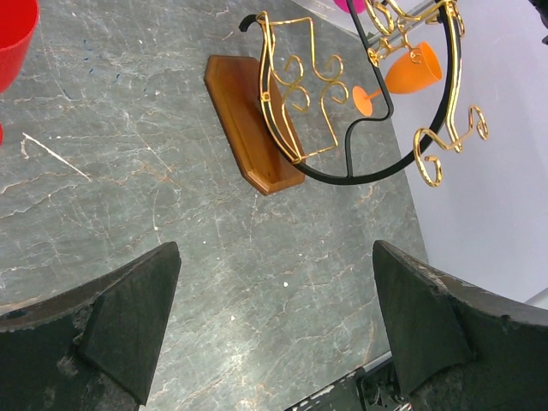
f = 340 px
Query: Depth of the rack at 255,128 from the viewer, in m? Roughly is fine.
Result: 0.49
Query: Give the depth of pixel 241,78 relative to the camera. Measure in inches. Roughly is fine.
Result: 20
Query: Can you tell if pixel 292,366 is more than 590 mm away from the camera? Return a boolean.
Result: False
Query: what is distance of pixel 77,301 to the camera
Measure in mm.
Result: 85
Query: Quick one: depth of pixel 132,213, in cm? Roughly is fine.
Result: 35
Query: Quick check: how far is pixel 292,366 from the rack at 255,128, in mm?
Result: 332
